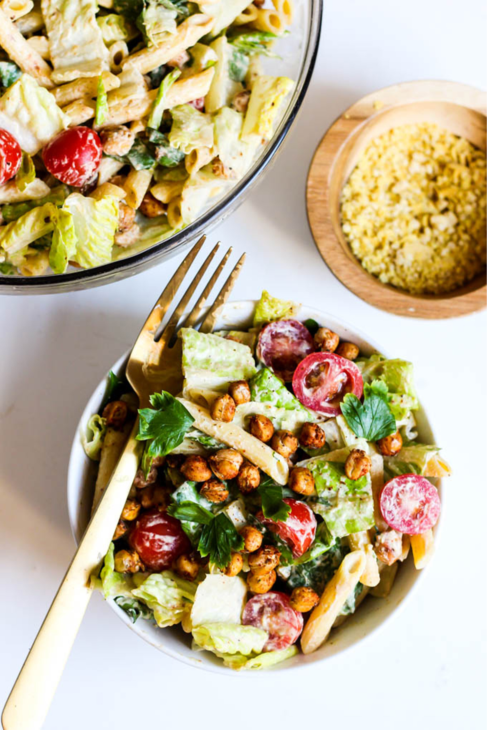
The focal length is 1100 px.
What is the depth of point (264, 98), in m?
0.415
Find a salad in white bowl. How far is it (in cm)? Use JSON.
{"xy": [265, 490], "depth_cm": 40.6}
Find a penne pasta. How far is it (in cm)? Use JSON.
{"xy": [332, 601], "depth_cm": 40.3}
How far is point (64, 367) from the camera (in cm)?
47.0
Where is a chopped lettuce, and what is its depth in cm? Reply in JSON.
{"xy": [230, 638], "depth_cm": 39.6}
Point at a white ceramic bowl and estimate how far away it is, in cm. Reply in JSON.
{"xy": [176, 633], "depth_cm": 41.9}
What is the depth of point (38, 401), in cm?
46.9
